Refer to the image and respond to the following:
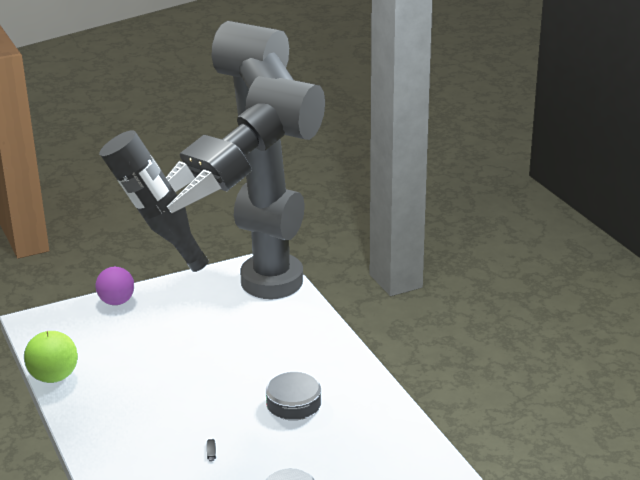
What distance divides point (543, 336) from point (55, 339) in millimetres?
1679

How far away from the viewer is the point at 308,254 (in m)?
3.688

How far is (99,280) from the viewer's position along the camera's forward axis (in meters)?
2.154

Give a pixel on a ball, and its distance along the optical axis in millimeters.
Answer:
(115,286), 2143 millimeters

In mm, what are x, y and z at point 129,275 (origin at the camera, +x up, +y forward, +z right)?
(-61, 2167, -327)

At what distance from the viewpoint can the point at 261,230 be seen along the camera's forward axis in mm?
2142

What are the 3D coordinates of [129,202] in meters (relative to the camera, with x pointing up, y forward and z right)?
(0.118, 3.978, -0.601)

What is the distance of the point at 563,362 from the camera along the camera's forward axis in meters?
3.210

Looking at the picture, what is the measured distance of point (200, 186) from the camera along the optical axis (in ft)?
5.963

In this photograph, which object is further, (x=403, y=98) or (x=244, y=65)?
(x=403, y=98)

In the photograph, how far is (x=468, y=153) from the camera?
13.930 feet

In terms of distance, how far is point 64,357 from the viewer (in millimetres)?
1957

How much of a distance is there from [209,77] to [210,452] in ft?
10.366

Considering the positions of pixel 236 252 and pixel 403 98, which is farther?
pixel 236 252

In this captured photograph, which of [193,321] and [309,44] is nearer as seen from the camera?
[193,321]

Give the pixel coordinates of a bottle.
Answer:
[151,194]

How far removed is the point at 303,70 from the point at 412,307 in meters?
1.704

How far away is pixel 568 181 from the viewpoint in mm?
3889

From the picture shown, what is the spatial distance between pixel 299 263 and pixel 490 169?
202.2cm
